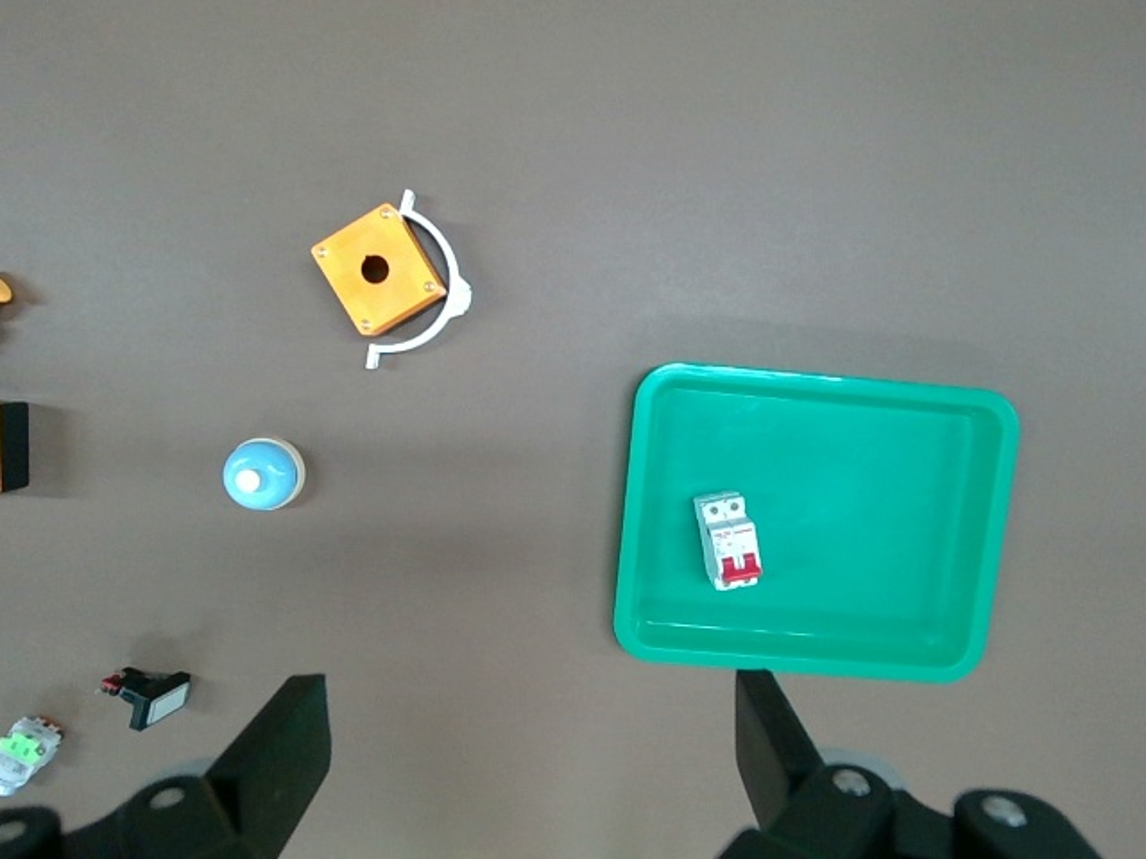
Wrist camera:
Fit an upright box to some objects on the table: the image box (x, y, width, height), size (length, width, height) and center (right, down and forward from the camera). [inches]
blue round button: [222, 438, 84, 72], [2.3, 2.2, 1.6], [-10.3, 1.5, 23.3] in

